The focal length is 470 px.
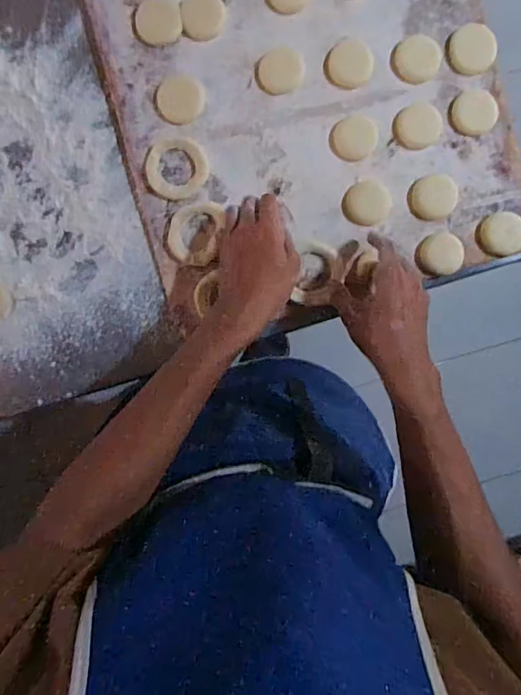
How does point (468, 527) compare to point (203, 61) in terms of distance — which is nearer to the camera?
point (468, 527)

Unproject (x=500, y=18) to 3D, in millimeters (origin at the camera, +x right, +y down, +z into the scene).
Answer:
(821, -1126, 1513)

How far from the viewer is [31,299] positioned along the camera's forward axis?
520 mm

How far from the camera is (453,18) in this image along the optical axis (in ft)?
1.61

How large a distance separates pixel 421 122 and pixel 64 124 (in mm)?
394

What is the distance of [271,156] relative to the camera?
503 mm

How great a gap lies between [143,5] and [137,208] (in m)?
0.22

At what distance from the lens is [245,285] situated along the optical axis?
1.392 ft

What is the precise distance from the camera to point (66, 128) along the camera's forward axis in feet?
1.66

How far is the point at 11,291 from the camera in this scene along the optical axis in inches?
20.44

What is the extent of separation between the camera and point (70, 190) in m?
0.52

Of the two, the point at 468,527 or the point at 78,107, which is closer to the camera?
the point at 468,527

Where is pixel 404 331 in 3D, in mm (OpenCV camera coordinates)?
(127, -15, 418)

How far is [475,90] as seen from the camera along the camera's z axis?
1.615ft

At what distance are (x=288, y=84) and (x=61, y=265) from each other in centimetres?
32.0

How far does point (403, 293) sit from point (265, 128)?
23.9 centimetres

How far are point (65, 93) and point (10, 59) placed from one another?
0.219ft

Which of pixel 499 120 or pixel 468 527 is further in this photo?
pixel 499 120

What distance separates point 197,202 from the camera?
0.51m

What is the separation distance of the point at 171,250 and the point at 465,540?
0.39 m

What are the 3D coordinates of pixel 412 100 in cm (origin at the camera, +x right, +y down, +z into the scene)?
(16.7, -27.1, 49.4)
